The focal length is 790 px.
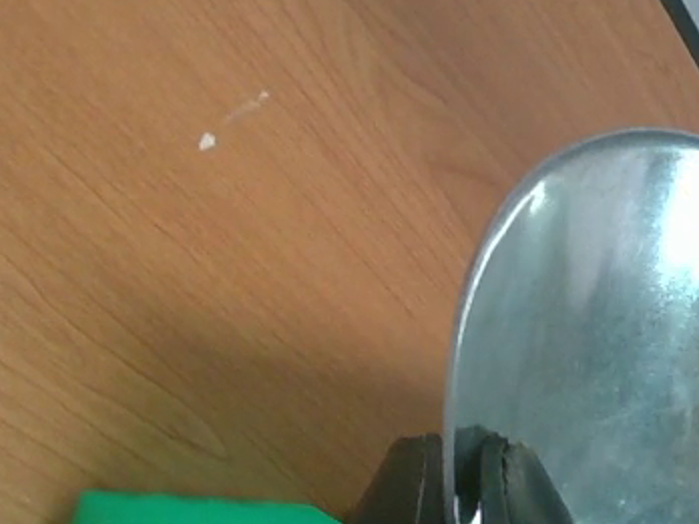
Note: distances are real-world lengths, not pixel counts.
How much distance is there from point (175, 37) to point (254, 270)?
0.102 meters

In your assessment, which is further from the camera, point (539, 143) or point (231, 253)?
point (539, 143)

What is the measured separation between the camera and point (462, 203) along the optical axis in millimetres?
402

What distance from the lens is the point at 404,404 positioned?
39.2 cm

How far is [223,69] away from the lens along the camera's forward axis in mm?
335

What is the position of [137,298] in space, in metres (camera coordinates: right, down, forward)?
(-0.082, 0.013, 0.323)

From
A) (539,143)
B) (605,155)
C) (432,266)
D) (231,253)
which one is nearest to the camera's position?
(605,155)

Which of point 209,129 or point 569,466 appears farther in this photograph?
point 209,129

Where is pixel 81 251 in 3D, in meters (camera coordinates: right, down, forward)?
(-0.100, -0.004, 0.311)

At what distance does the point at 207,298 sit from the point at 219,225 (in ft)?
0.099

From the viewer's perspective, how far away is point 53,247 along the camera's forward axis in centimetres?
30.7

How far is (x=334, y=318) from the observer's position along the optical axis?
368mm

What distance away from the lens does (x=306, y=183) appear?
0.357m

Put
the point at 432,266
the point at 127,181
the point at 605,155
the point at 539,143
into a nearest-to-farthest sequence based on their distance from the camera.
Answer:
the point at 605,155
the point at 127,181
the point at 432,266
the point at 539,143

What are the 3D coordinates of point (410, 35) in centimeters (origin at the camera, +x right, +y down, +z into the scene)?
(3.0, -11.2, 38.0)

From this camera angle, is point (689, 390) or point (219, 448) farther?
point (219, 448)

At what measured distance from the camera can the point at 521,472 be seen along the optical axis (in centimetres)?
7.9

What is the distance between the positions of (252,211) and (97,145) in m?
0.068

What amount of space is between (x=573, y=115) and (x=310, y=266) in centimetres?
18.7

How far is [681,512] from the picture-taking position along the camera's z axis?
0.120 meters

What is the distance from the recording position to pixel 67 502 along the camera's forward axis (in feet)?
1.034

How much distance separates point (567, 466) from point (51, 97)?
0.828 ft

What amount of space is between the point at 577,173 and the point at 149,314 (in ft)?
0.797
